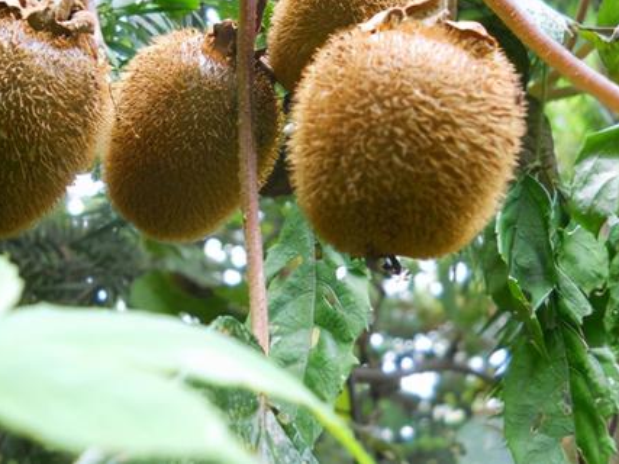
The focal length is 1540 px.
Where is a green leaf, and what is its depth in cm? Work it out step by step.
Location: (315, 311)
Opposite edges: (295, 206), (318, 435)
Size in the image = √((318 − 295)² + (435 − 206)²) = 230 px
Real size ≈ 6.2 cm
Depth = focal length × real size ÷ size in the image = 1540 × 6.2 ÷ 230 = 41.5 cm
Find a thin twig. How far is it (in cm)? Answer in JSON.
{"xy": [250, 148], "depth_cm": 37.7}
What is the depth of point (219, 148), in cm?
39.9
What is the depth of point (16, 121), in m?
0.36
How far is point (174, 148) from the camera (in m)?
0.40
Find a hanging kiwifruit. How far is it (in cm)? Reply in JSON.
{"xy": [0, 113], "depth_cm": 36.0}
